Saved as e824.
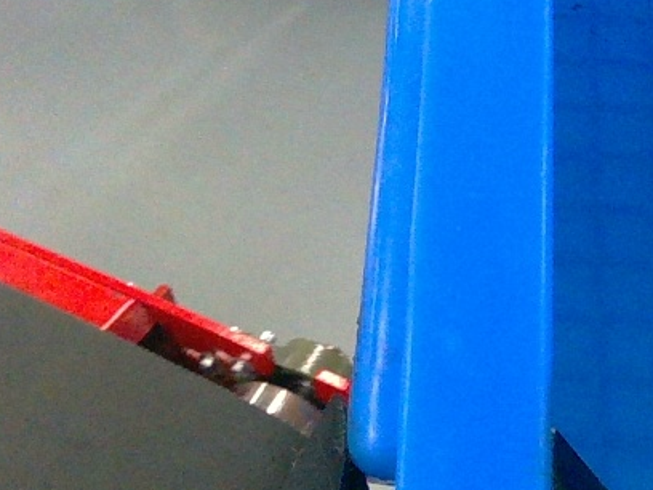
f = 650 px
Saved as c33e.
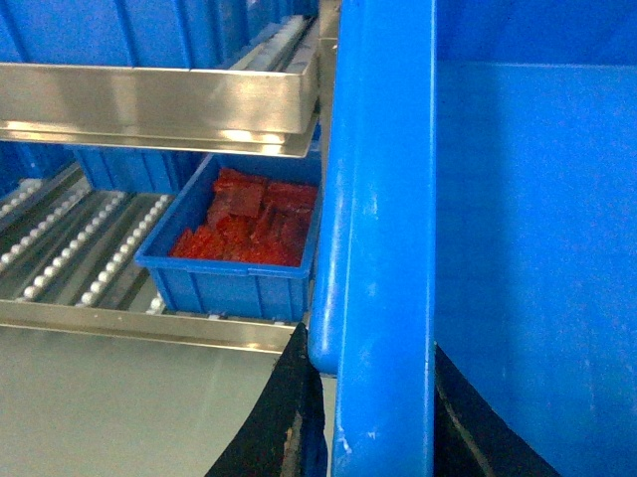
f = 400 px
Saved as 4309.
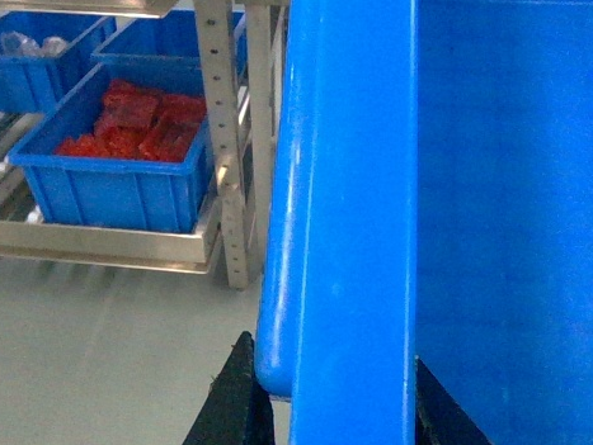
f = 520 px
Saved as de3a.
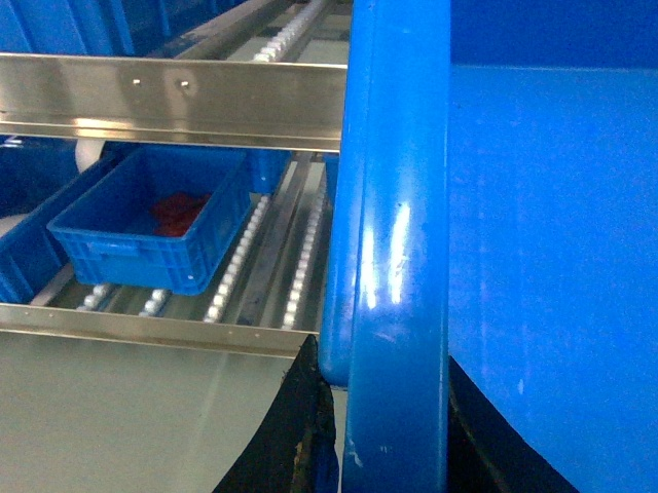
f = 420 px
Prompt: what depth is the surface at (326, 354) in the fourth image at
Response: 7.5 cm

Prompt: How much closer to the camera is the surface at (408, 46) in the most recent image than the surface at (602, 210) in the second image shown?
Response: 15.9 cm

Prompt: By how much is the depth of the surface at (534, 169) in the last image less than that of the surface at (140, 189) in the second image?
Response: 91.4 cm

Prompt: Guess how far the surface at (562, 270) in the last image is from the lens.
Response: 23.3 cm

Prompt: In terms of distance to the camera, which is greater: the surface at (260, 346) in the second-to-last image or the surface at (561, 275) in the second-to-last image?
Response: The surface at (561, 275) in the second-to-last image

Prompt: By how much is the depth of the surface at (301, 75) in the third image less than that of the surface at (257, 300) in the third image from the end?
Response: 75.7 cm

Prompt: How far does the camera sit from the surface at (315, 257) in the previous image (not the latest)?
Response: 7.0 cm

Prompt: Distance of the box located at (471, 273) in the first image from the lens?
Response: 6.9 cm

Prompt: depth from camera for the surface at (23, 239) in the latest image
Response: 87.3 cm

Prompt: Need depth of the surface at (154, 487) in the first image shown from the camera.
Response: 36.8 cm

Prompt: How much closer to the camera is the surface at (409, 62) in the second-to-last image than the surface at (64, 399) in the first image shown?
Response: 33.7 cm

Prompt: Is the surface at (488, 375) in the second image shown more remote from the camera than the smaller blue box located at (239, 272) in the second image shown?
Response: No

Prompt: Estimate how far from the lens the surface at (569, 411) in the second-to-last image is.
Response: 21.0 cm

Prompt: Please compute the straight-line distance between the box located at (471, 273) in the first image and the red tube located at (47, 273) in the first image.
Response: 50.9 cm

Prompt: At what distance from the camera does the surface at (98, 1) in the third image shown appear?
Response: 69.0 cm

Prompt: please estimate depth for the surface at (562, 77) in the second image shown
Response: 26.7 cm

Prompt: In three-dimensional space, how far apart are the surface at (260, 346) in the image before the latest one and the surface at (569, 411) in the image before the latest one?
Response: 19.0 cm

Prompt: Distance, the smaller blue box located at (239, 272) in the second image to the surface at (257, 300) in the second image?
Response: 7.9 cm

